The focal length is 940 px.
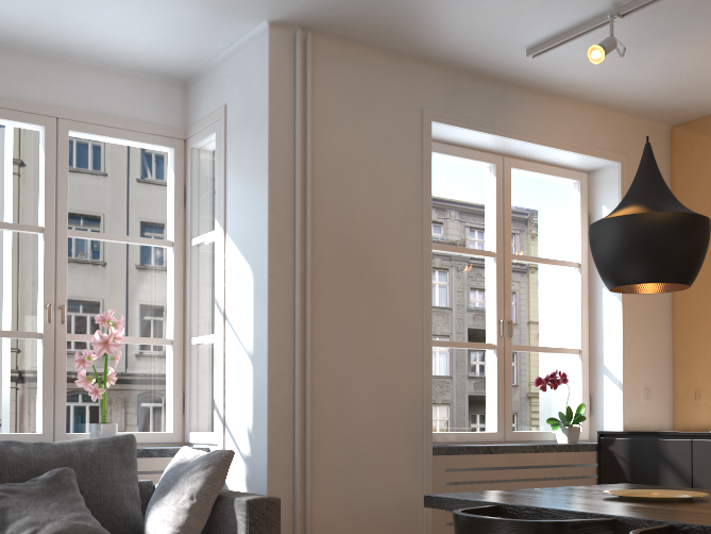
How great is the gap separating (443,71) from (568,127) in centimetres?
92

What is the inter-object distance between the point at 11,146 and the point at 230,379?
24.6 metres

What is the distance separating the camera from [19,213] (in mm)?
53377

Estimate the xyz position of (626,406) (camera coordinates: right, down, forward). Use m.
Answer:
(1.61, 0.83, 5.54)

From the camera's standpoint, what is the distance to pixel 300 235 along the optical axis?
4.42 m

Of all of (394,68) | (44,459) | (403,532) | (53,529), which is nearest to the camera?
(53,529)

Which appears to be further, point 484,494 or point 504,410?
point 504,410

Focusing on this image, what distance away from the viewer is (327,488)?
4359mm

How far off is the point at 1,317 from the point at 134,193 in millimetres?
10526

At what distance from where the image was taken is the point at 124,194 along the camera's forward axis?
179 ft

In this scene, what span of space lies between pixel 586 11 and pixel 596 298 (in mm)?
1963

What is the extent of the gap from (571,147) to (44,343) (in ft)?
10.2

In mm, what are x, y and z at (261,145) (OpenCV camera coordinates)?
(-436, -559, 4495)

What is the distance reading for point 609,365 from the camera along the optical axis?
222 inches

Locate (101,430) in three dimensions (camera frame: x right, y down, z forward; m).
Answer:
(-1.25, 0.80, 4.55)

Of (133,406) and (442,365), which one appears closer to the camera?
(133,406)

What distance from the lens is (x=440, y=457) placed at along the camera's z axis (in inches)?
186

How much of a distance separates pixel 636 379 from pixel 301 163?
99.8 inches

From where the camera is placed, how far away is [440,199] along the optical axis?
60.8m

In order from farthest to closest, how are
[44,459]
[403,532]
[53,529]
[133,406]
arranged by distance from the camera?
1. [133,406]
2. [403,532]
3. [44,459]
4. [53,529]

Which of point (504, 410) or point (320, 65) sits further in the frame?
point (504, 410)

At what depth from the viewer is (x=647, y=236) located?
316 centimetres

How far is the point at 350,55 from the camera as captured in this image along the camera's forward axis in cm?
477
